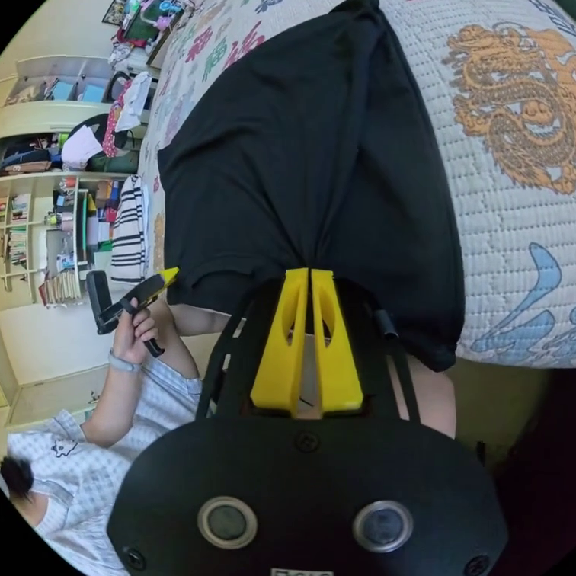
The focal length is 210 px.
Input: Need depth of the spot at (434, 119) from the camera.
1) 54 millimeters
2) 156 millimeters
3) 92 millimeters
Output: 3)
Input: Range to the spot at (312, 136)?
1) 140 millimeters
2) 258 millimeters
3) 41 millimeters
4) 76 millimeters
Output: 1)
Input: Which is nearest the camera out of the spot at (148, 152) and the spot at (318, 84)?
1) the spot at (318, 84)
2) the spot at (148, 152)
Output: 1)
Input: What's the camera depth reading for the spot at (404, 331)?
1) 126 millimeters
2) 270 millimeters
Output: 1)
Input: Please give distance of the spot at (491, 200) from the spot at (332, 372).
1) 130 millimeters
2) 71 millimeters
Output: 1)
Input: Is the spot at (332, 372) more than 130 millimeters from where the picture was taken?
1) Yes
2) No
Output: 2)
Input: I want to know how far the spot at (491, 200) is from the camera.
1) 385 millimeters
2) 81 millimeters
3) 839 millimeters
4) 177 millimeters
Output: 2)
